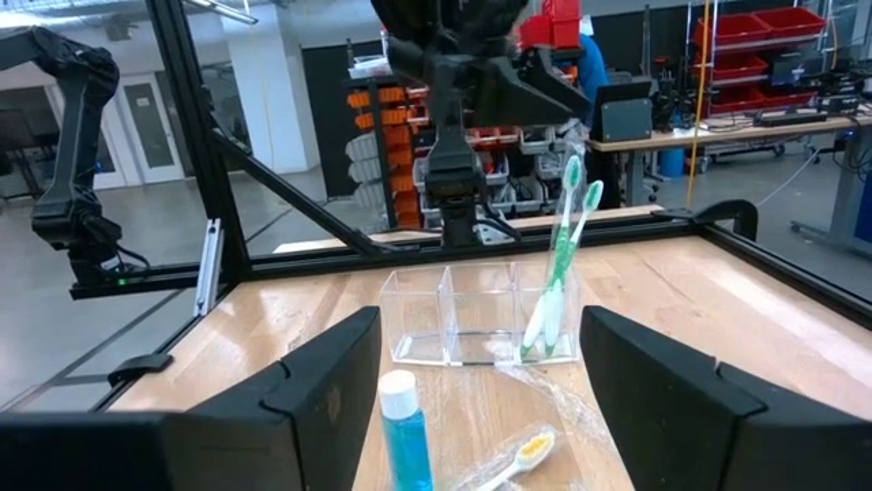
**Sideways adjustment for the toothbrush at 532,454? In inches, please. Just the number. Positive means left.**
-2.2

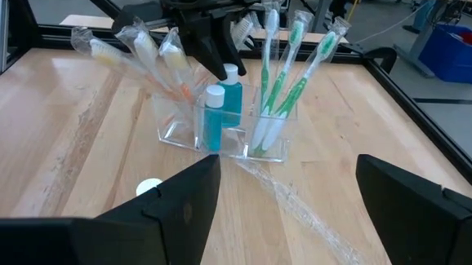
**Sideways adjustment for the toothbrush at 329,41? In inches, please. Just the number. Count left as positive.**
-2.8

